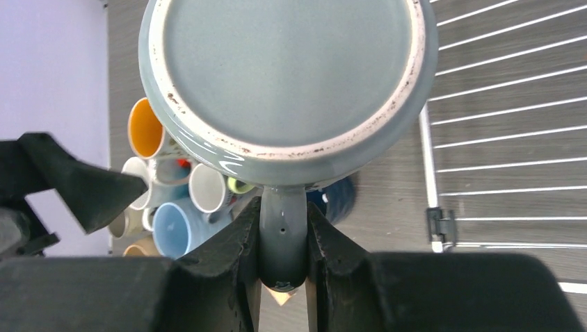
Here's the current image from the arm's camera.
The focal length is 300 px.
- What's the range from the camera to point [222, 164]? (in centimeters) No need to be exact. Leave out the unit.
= 9
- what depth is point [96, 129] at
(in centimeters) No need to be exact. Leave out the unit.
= 73
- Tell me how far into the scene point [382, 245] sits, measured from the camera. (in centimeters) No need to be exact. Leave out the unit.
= 37
